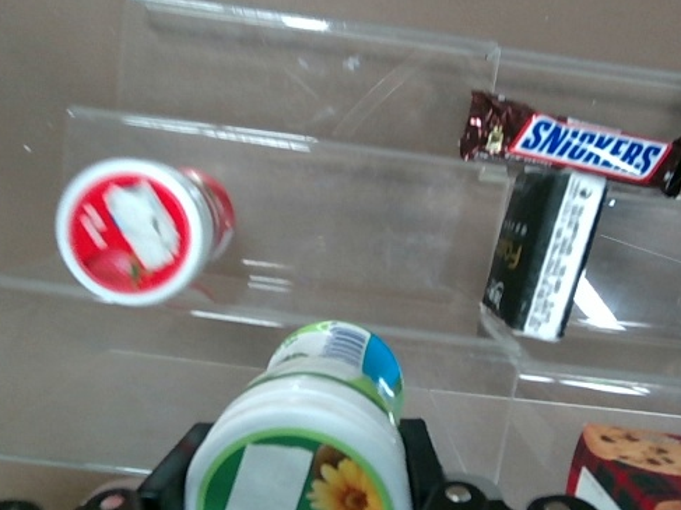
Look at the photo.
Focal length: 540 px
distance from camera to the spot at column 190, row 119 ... 361 millimetres
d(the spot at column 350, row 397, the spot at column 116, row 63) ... 316 millimetres
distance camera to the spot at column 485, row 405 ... 248 millimetres
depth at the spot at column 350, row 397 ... 129 millimetres
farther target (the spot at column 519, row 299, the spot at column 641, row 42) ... The spot at column 641, row 42
